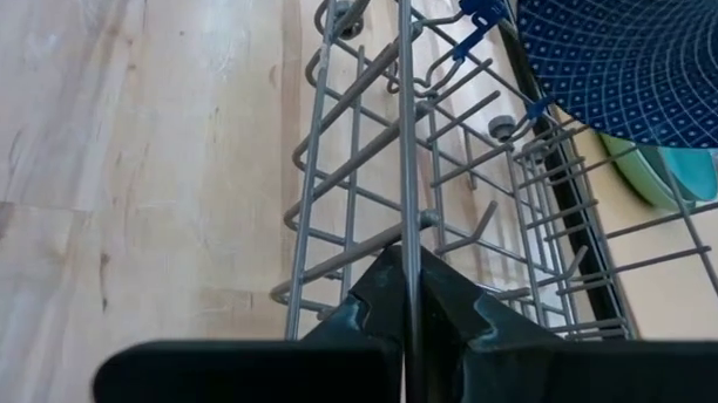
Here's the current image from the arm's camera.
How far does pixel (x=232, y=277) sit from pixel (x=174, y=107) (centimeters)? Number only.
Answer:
10.0
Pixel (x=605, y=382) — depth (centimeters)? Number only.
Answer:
3.4
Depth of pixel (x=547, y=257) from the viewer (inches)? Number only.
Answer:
13.5
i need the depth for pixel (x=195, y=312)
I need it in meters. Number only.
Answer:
0.174
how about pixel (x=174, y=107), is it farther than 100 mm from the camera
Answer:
yep
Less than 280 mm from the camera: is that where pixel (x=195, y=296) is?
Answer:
yep
